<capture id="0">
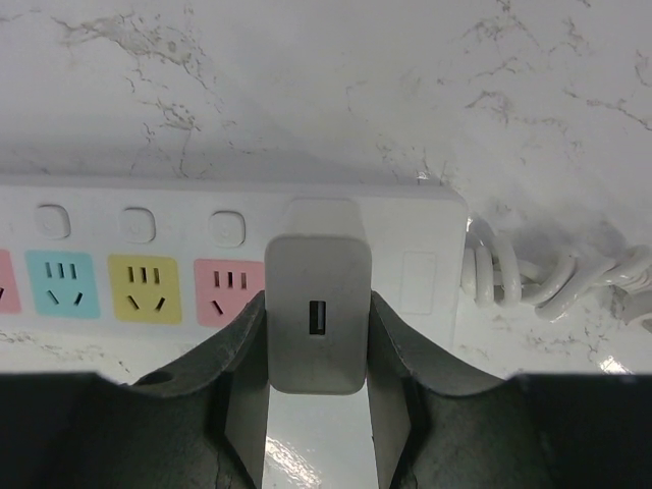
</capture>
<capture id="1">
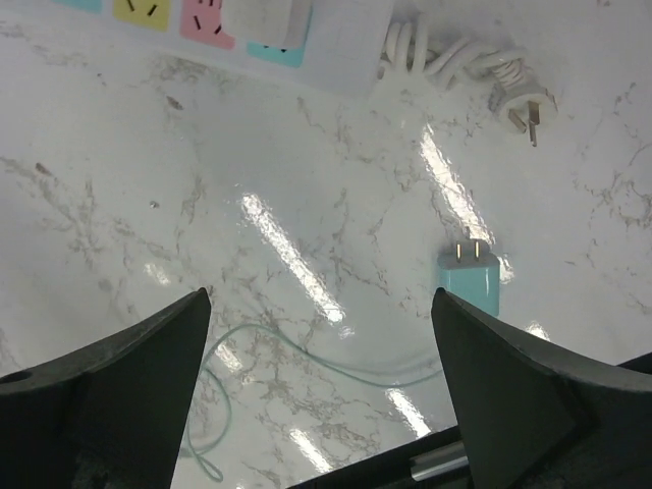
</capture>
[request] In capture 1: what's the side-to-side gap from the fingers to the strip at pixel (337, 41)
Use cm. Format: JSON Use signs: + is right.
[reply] {"right_cm": 1.1}
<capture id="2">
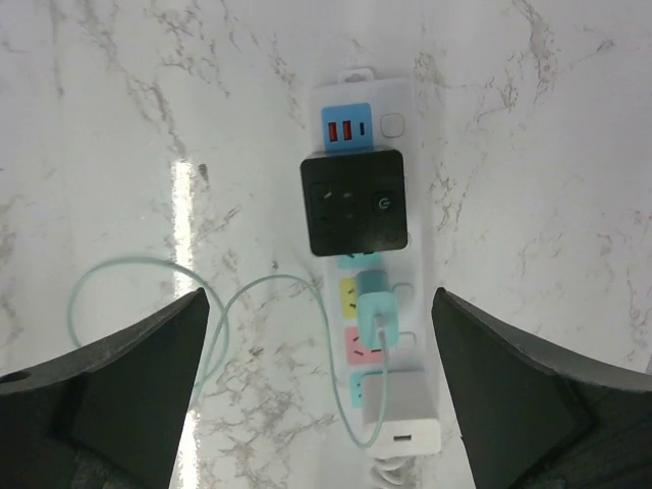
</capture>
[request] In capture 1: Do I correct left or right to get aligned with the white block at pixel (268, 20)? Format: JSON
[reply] {"value": "left"}
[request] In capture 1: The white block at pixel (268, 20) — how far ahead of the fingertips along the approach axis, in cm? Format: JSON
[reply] {"value_cm": 16.3}
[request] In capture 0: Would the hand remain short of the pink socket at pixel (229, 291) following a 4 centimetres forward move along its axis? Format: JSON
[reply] {"value": false}
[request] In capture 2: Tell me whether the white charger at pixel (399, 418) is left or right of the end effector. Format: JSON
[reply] {"value": "right"}
